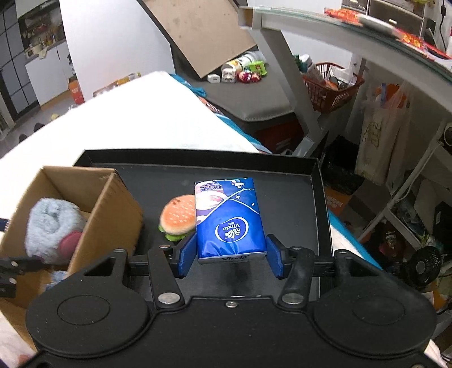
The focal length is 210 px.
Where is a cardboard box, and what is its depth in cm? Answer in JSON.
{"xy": [113, 215], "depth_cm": 18.8}
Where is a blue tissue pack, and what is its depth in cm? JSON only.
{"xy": [229, 231], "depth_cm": 13.8}
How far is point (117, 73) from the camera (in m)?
1.23
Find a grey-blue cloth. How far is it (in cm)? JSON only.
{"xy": [52, 219], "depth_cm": 18.8}
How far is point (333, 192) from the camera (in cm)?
62.4
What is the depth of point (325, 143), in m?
0.67
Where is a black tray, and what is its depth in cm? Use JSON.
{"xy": [289, 187], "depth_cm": 29.6}
